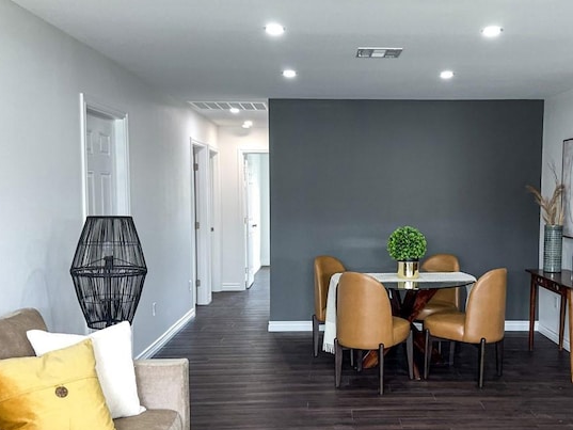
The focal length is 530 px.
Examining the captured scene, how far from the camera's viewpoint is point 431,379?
4085 millimetres

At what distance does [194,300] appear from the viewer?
636 centimetres

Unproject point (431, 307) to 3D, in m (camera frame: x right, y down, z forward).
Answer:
(1.29, 0.83, 4.69)

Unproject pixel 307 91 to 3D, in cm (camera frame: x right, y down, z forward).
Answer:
(20, -117, 501)

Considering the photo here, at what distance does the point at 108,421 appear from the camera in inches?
79.7

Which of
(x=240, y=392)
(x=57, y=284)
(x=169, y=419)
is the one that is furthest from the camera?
(x=240, y=392)

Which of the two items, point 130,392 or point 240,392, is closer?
point 130,392

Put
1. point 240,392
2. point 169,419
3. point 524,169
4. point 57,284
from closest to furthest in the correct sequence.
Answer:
point 169,419 < point 57,284 < point 240,392 < point 524,169

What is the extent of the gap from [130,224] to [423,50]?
7.15 ft

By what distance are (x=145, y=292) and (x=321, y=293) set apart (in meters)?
1.55

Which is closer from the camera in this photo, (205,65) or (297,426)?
(297,426)

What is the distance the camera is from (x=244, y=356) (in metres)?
4.69

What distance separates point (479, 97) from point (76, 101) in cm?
388

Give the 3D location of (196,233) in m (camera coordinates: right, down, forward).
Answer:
(-1.21, 0.25, 7.13)

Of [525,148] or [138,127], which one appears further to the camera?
[525,148]

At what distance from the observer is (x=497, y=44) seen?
336 centimetres

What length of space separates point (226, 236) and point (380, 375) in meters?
4.64

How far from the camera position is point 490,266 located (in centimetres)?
555

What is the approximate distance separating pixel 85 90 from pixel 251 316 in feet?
11.8

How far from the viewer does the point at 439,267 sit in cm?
503

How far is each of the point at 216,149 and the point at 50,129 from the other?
15.6ft

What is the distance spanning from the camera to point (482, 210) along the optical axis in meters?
5.53

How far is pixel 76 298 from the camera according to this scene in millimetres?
3221
